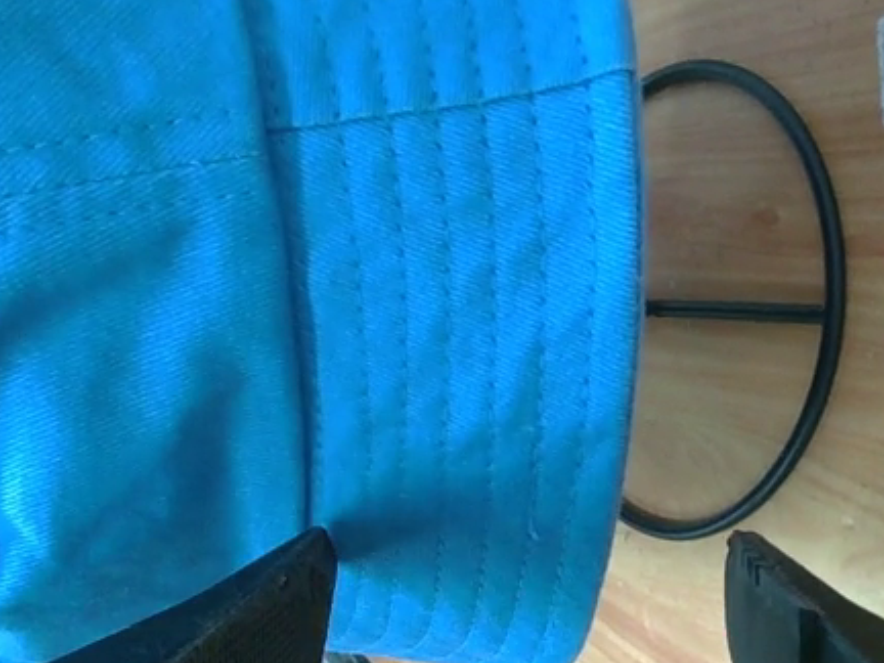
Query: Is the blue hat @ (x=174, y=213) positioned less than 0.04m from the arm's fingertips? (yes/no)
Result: No
